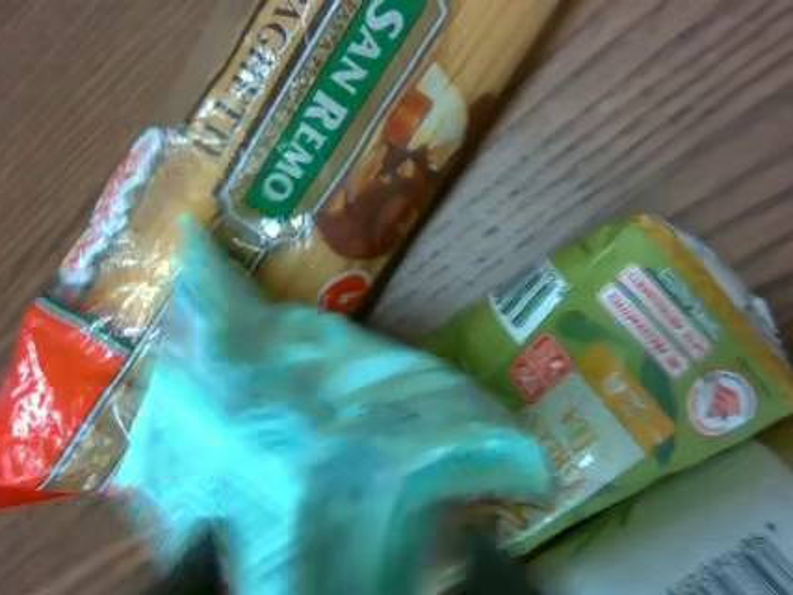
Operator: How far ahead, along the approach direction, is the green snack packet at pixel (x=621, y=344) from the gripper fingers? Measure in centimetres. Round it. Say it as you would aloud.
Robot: Five centimetres.
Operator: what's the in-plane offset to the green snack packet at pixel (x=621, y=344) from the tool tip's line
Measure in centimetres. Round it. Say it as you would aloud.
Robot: Six centimetres right and one centimetre up.
